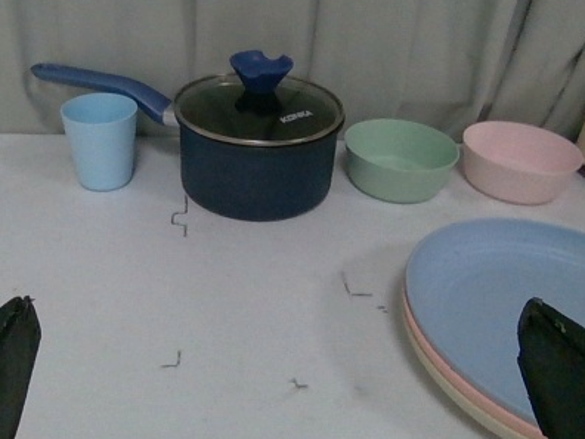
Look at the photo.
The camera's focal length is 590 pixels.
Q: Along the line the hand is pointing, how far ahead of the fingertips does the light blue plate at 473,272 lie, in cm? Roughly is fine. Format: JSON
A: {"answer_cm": 31}
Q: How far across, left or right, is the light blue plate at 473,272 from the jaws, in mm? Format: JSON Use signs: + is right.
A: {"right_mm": 210}
